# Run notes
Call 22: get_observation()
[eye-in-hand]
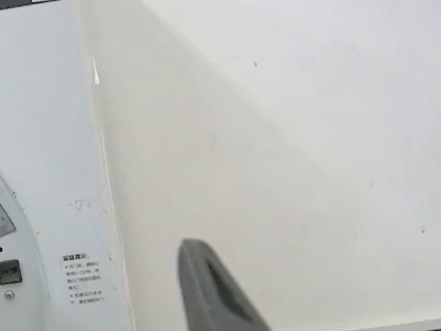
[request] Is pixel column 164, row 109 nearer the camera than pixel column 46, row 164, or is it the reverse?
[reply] pixel column 46, row 164
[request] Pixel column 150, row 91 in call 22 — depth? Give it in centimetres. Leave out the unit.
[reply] 90.7
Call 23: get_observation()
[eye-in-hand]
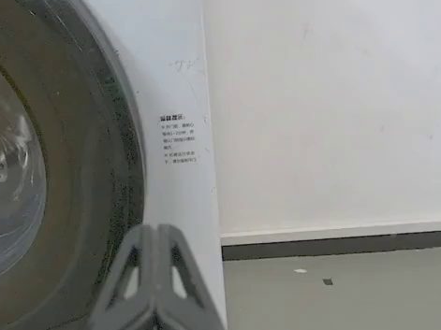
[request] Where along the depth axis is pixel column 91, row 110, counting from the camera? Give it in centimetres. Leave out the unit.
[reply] 36.7
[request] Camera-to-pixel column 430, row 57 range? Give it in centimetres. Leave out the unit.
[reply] 94.2
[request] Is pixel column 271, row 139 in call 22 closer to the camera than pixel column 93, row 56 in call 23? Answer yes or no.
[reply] no
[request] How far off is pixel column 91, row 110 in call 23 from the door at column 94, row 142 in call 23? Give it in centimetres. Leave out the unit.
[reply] 2.8
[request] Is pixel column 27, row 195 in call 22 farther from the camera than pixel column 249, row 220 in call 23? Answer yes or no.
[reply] no
